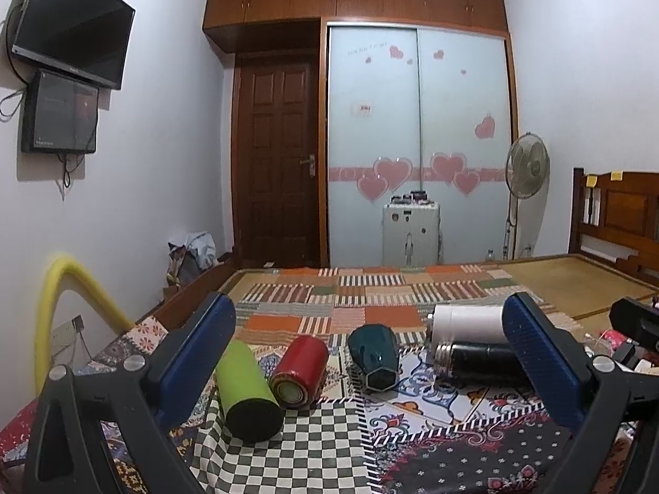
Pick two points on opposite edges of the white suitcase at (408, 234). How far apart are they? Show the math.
True span ≈ 36.1 cm
Endpoints: (382, 234), (438, 234)
Apparent span = 438 - 382 = 56 px
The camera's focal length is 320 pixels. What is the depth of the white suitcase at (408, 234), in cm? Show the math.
Distance = focal length · true span / apparent span = 320 · 36.1 / 56 = 206.3 cm
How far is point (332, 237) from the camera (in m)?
2.385
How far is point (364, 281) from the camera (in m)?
1.388
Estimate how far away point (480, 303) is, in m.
1.096
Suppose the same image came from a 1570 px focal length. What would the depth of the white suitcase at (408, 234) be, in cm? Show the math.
Distance = focal length · true span / apparent span = 1570 · 36.1 / 56 = 1012.1 cm
